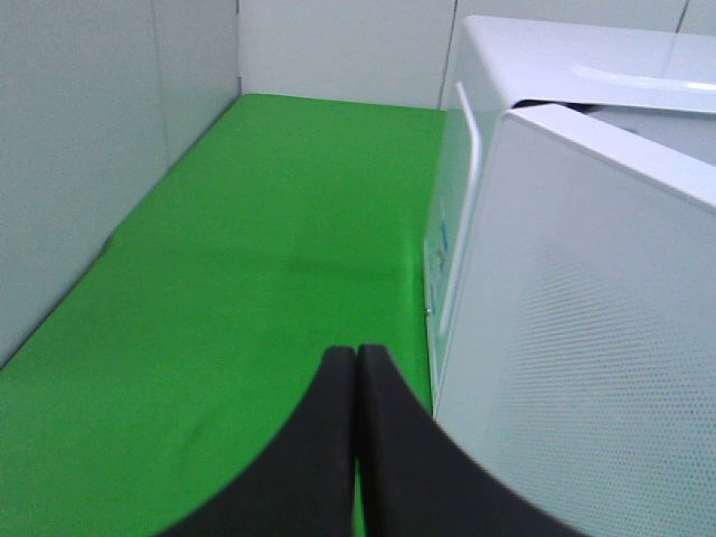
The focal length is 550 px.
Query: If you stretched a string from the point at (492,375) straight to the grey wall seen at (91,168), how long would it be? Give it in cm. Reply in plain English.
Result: The Euclidean distance from the point at (492,375) to the grey wall seen at (91,168) measures 43.1cm.
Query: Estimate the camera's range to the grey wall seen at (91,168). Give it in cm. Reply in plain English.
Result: From the viewpoint of this photo, the grey wall seen at (91,168) is 52.6cm away.
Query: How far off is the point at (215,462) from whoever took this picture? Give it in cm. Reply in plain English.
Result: The depth of the point at (215,462) is 37.3cm.
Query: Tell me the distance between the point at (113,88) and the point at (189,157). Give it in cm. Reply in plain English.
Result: The segment joining the point at (113,88) and the point at (189,157) has a length of 24.7cm.
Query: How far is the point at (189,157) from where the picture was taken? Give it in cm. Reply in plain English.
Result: The camera is separated from the point at (189,157) by 78.7cm.
